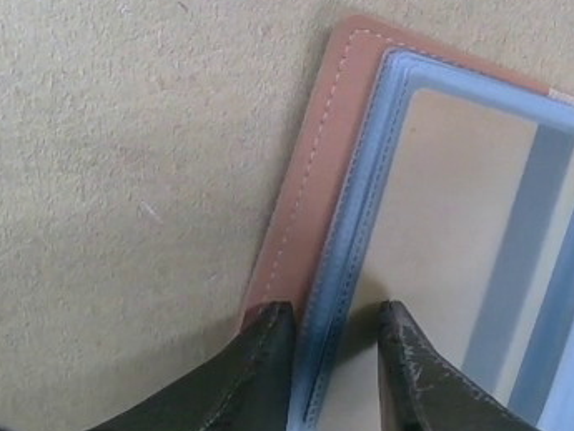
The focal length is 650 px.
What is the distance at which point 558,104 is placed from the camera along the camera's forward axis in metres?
0.158

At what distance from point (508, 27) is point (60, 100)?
0.102m

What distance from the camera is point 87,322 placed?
5.70 inches

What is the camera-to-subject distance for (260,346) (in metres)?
0.112

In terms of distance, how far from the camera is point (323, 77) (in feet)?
0.467

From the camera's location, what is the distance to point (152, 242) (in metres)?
0.143

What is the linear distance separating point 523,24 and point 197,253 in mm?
95

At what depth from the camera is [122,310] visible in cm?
14.6

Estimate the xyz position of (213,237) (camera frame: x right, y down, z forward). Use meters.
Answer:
(-0.016, 0.005, 0.147)

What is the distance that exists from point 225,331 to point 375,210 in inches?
1.77

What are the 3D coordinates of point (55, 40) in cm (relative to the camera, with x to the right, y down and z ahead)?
(-4.3, -3.3, 12.8)

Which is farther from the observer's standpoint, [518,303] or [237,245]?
[518,303]

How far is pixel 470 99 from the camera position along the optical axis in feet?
0.492

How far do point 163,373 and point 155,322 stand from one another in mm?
13

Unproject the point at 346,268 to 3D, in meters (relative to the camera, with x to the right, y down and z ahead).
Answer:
(0.014, 0.013, 0.154)

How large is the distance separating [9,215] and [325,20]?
0.075 metres

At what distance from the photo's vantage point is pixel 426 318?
6.45 inches

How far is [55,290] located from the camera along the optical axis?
0.141 metres

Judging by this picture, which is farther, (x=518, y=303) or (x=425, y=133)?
(x=518, y=303)

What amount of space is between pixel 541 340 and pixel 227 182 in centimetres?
10.1
